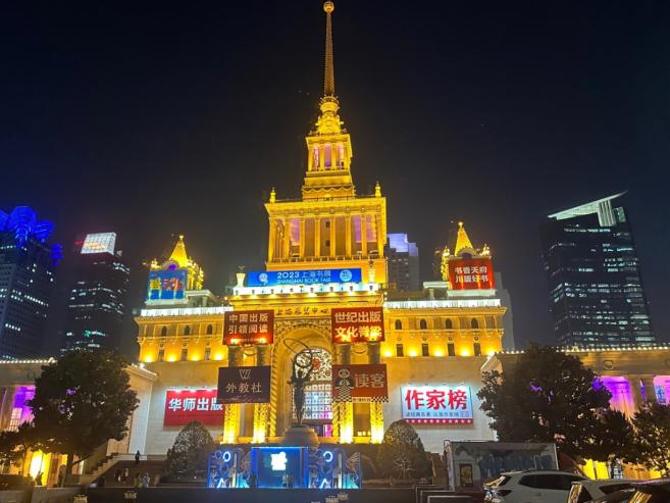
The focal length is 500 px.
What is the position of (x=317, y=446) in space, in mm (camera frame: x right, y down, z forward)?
(-1142, 12593, 32104)

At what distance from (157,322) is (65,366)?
27960 millimetres

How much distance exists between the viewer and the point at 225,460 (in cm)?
2788

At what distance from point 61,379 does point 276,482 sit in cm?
1766

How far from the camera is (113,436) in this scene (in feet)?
112

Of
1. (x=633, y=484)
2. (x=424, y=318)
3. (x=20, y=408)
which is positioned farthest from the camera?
(x=424, y=318)

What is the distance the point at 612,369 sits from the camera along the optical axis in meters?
42.3

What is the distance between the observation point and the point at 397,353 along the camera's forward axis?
58659 millimetres

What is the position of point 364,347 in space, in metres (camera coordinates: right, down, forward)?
(2.95, 9.75, 50.69)

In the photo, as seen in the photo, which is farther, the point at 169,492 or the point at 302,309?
the point at 302,309

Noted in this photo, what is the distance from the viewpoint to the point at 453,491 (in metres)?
19.5

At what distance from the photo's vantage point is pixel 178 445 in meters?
34.8

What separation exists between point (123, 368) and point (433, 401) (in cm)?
3013

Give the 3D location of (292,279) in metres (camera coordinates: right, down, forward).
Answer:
(-4.62, 2.99, 53.14)

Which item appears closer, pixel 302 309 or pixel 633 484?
pixel 633 484

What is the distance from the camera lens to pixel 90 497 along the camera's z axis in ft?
89.3

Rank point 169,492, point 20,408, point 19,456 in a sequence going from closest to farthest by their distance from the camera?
point 169,492
point 19,456
point 20,408

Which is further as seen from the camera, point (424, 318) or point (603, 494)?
point (424, 318)

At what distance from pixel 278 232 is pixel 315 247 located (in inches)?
223

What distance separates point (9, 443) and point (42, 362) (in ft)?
49.3

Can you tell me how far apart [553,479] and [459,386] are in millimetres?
36843

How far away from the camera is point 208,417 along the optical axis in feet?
170

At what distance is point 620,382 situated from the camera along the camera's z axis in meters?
42.6
